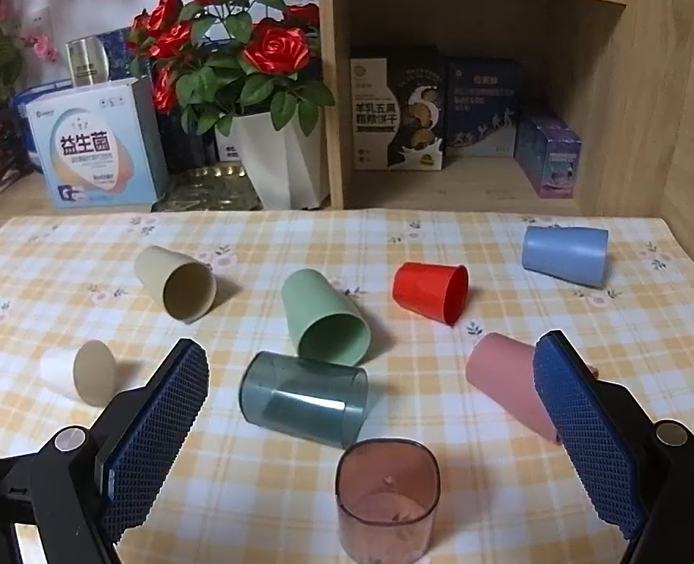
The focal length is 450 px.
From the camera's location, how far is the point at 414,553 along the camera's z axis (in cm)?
26.7

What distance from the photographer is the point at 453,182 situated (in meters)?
0.801

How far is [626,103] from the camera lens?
0.531 metres

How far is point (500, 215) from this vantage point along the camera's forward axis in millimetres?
663

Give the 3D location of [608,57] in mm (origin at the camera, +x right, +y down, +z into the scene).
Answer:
(389, -323, 530)

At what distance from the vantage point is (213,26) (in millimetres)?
474

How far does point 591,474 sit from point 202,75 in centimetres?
55.8

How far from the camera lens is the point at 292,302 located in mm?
445

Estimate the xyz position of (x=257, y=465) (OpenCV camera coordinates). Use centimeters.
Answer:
(-7.5, 15.5, 35.5)

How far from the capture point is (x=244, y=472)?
0.349 metres

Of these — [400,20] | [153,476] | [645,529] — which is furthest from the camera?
[400,20]

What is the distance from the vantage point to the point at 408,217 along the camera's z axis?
665 mm

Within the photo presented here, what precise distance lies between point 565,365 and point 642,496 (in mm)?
39

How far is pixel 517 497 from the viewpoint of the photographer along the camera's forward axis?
314 millimetres

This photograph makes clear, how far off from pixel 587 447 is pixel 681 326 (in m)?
0.499

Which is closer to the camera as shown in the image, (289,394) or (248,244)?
(289,394)

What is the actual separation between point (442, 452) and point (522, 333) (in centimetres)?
17.4

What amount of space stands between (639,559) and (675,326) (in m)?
0.522

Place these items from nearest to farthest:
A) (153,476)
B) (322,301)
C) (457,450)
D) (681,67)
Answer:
(153,476) < (457,450) < (322,301) < (681,67)

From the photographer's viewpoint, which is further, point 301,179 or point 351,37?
point 351,37

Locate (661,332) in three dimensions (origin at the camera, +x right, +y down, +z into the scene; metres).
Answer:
(0.361, 0.070, 0.433)

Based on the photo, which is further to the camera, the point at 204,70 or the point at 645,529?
the point at 204,70

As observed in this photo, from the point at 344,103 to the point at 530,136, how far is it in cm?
37.2
